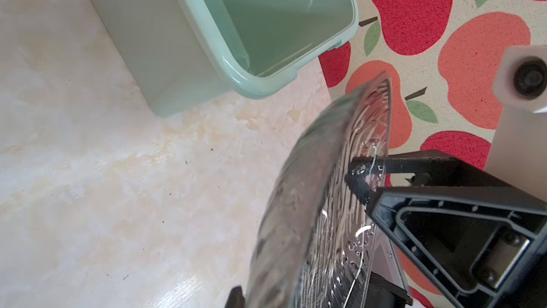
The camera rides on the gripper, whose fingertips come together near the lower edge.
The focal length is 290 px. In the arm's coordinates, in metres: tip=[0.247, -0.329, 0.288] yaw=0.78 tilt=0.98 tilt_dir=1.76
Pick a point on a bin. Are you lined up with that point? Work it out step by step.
Bin: pixel (236, 38)
Spot straight below the gripper: (77, 252)
Error right in the image ≈ 0.187 m
Error up in the image ≈ 0.307 m
Image right, in the arm's axes = (cos(yaw), sin(yaw)) = (cos(0.78), sin(0.78)) = (0.711, 0.703)
Image up, in the arm's axes = (-sin(yaw), cos(yaw)) = (-0.703, 0.711)
Move = error right × image right + error up × image up = 0.187 × (0.711, 0.703) + 0.307 × (-0.703, 0.711) = (-0.083, 0.350) m
Target = tip + move = (0.247, -0.329) + (-0.083, 0.350) = (0.164, 0.021) m
Distance to move = √((-0.083)² + 0.350²) = 0.360 m
Lined up (within 0.02 m)? 0.360 ≥ 0.02, so no
